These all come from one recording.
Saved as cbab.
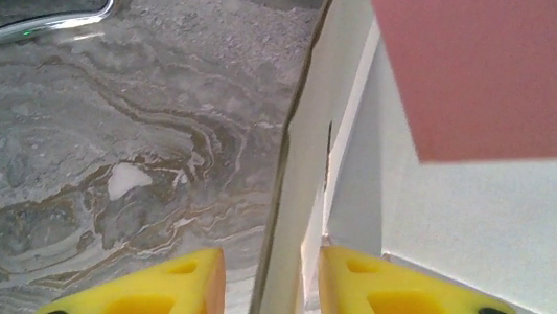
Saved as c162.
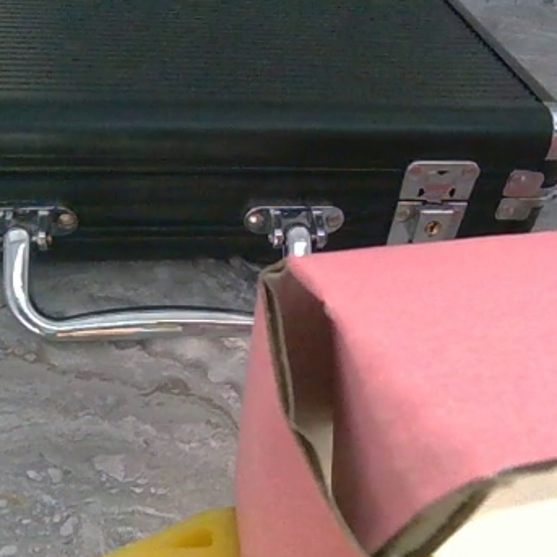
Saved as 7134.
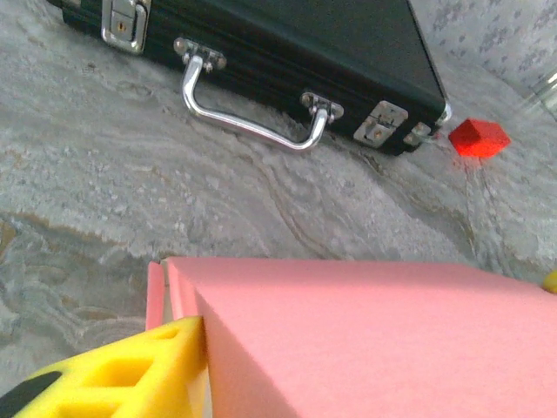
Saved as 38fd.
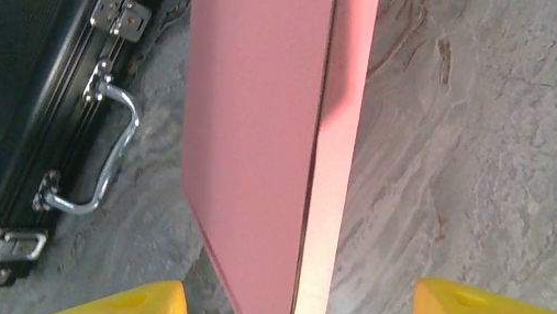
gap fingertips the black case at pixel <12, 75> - 30.9cm
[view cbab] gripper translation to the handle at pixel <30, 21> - left by 14.1cm / up by 1.9cm / forward by 16.9cm
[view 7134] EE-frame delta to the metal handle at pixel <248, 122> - left by 2.8cm / up by 2.3cm / forward by 17.5cm
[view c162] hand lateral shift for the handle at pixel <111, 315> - left by 4.9cm
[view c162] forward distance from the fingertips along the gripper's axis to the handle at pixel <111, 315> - 12.2cm
